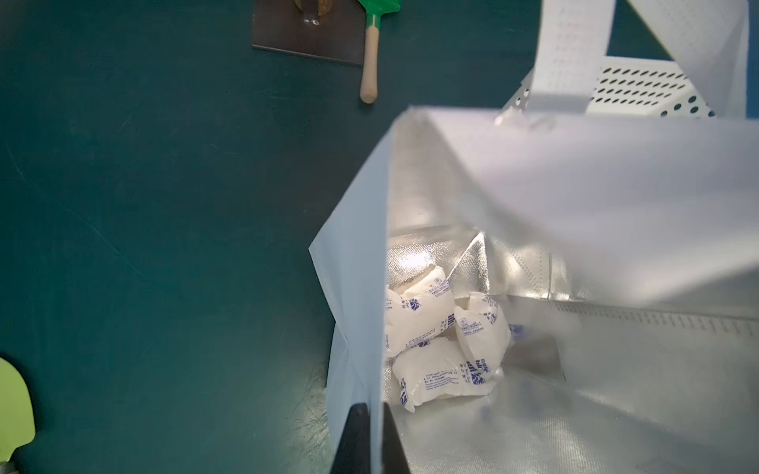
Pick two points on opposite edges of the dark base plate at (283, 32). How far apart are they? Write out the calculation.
Physical span ≈ 13.7 cm
Edges: (252, 26), (364, 32)
Apparent span = √((364 - 252)² + (32 - 26)²) = 112 px
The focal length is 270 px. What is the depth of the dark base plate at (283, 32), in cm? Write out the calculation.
Depth = focal length × physical span / apparent span = 270 × 13.7 / 112 = 33.0 cm
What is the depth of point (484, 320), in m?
0.294
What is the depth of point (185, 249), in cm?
28.8
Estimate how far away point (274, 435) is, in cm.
28.8
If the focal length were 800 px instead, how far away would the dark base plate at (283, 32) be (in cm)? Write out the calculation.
Depth = focal length × physical span / apparent span = 800 × 13.7 / 112 = 97.9 cm
